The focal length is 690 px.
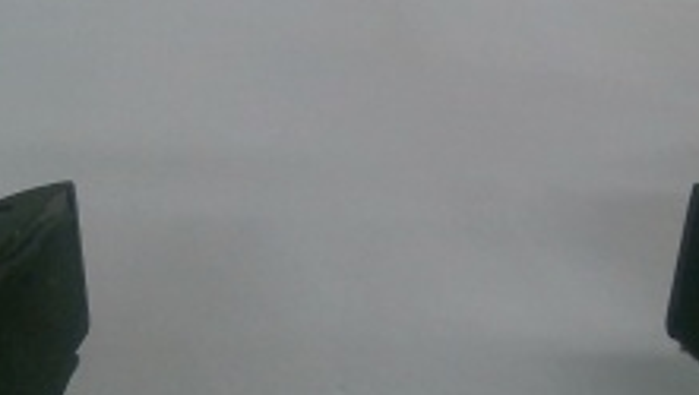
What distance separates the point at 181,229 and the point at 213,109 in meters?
0.046

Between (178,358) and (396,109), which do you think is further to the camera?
(396,109)

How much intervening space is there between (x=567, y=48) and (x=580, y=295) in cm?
11.5

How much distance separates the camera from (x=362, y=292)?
0.185 metres

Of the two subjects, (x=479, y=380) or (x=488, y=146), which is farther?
(x=488, y=146)

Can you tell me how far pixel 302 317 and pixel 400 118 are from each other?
0.273 ft

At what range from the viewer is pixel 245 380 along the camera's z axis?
0.162 m

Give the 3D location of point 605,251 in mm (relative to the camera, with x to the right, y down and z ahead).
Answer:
(78, 17, 216)

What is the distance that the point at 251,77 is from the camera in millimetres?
224

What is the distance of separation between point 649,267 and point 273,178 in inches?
4.68

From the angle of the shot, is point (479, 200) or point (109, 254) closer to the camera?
point (109, 254)

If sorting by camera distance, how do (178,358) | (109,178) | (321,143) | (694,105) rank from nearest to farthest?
1. (178,358)
2. (109,178)
3. (321,143)
4. (694,105)

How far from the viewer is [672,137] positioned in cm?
25.9

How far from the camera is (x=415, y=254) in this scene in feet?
0.645

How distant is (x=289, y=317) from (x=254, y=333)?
0.010m

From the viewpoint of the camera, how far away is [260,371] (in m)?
0.164

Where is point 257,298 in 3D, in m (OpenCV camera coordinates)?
(-0.024, 0.026, 0.175)

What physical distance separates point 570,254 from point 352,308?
2.90 inches

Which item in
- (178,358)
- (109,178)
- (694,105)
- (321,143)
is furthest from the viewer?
(694,105)

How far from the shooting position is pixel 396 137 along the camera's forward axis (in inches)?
8.79

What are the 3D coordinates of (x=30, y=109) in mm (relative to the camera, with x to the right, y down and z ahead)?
(-93, -26, 194)

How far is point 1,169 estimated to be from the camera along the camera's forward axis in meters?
0.179

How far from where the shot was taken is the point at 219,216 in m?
0.188
